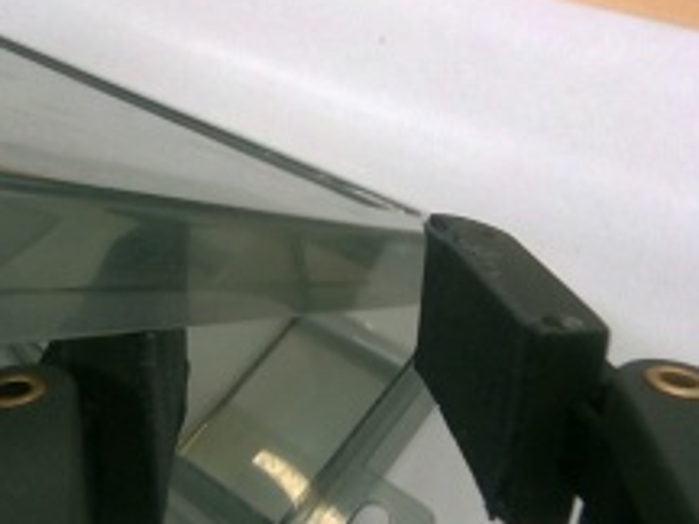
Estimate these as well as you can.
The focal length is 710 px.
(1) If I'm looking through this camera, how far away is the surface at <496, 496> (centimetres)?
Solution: 8.5
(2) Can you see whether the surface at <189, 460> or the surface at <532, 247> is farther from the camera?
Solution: surface at <532, 247>
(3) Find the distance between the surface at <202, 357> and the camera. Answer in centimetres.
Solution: 17.8
